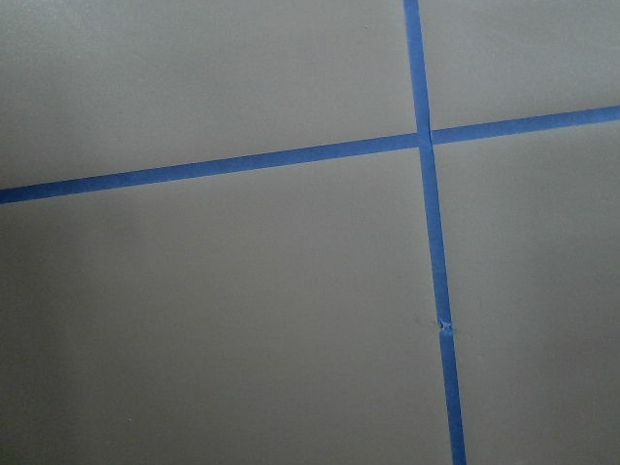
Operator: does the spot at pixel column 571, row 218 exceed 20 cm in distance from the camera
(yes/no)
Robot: Yes.
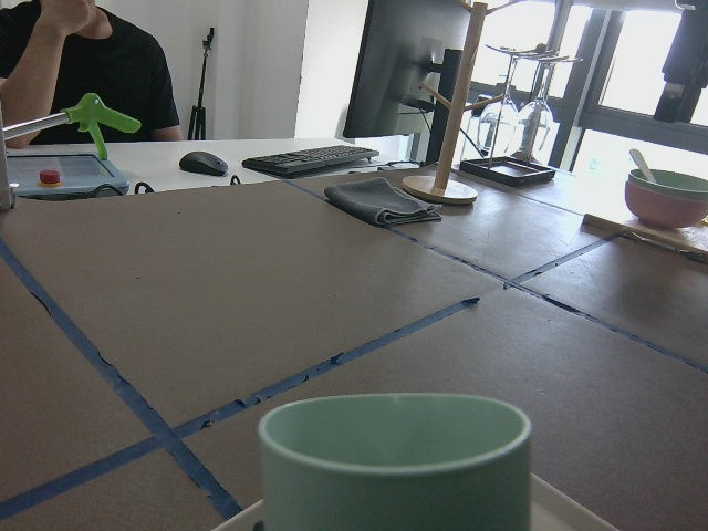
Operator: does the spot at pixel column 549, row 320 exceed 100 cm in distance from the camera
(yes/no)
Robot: No.
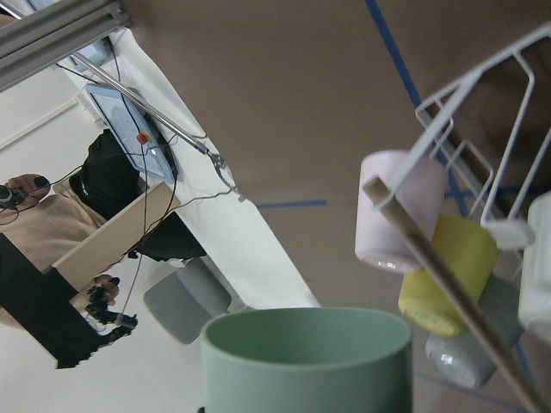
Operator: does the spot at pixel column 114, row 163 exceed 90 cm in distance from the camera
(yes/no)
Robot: Yes.
